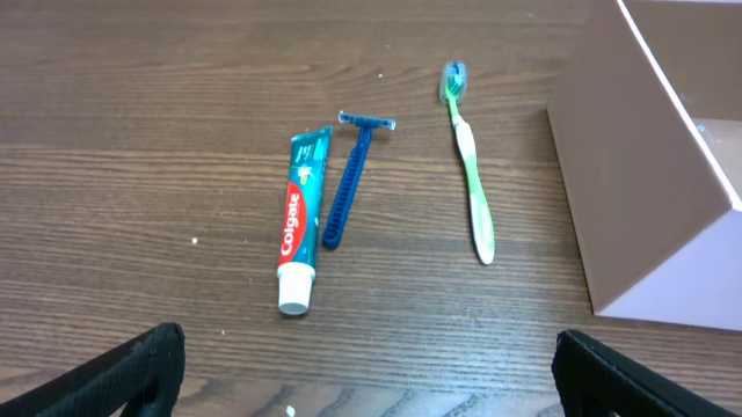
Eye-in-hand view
is the toothpaste tube thinner than 1.3in across
Reply YES or NO.
Answer:
YES
